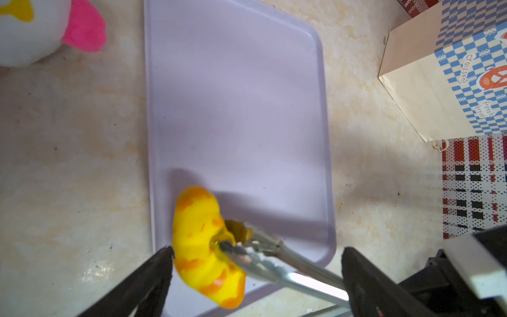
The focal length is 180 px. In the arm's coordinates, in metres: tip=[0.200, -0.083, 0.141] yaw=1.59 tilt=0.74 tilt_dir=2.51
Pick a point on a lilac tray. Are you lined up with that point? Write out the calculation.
Lilac tray: pixel (238, 136)
Where the gripper would land, going straight down: (210, 221)
Gap right in the picture: about 0.046 m
Gap up in the picture: about 0.088 m
Picture right, in the arm's axes = (cos(yaw), sin(yaw)) = (cos(1.59), sin(1.59)) = (-0.019, 1.000)
Picture up, in the arm's axes = (-sin(yaw), cos(yaw)) = (-1.000, -0.019)
Move = gap right * picture right + gap up * picture up = 0.046 * (-0.019, 1.000) + 0.088 * (-1.000, -0.019) = (-0.089, 0.044) m
Goal = tip + move = (0.200, -0.083) + (-0.089, 0.044) = (0.111, -0.039) m
Length of the move = sqrt((-0.089)^2 + 0.044^2) = 0.099 m
Lined up (within 0.02 m)? 0.099 >= 0.02, so no
